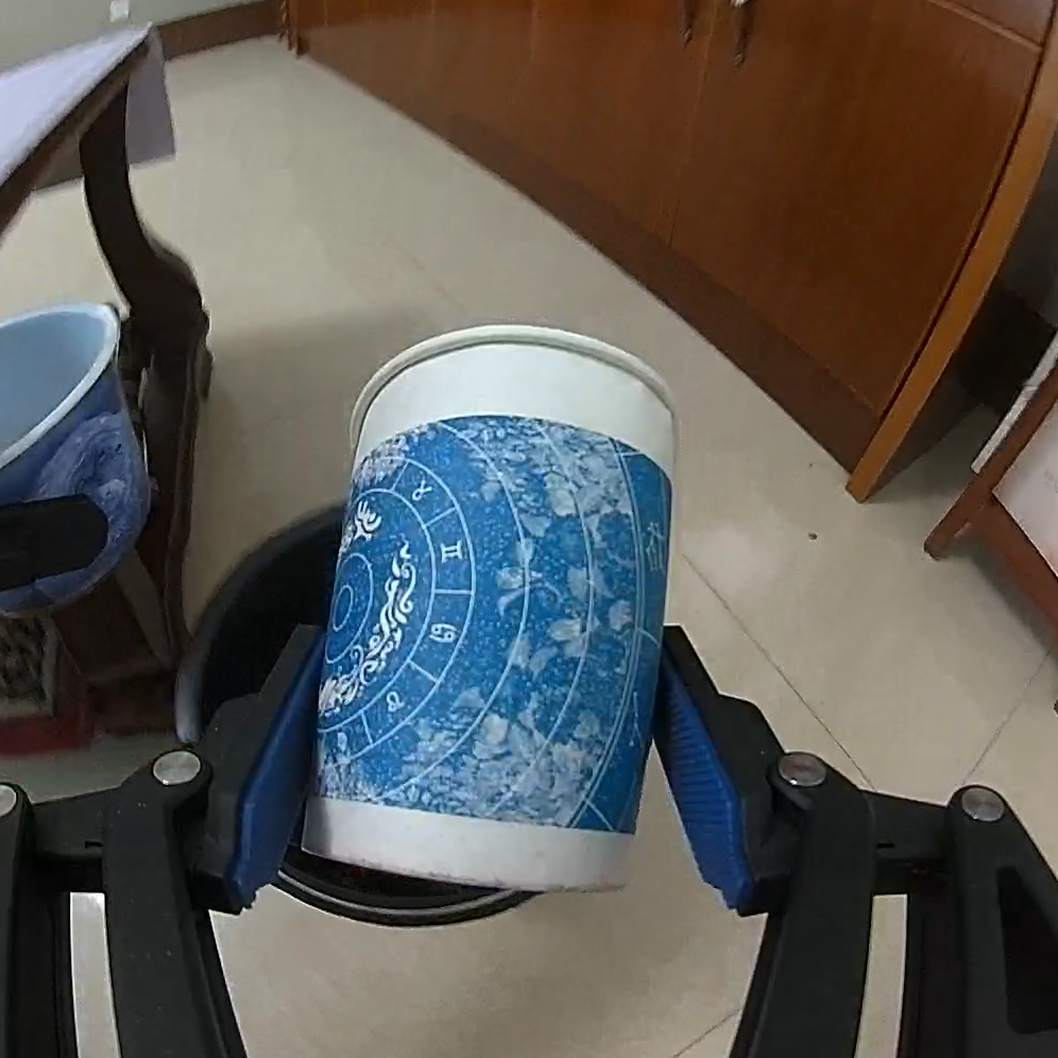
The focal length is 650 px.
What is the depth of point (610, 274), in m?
0.982
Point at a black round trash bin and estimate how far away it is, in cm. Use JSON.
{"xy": [279, 590], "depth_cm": 36.5}
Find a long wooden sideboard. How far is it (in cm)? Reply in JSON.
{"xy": [811, 52], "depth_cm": 51.6}
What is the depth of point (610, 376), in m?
0.106
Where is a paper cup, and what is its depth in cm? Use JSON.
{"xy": [492, 642], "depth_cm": 8.5}
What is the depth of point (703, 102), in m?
0.679
